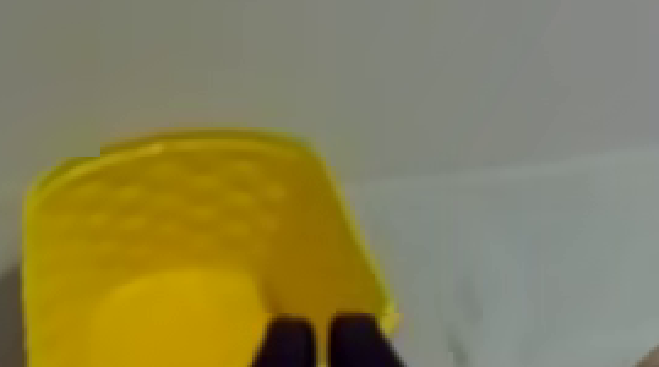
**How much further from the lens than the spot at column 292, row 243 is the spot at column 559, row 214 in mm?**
103

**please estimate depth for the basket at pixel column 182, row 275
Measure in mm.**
663

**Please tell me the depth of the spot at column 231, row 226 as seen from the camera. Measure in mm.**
655

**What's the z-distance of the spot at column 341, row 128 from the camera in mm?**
740

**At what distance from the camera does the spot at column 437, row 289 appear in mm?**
665

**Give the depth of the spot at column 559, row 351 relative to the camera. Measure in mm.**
620

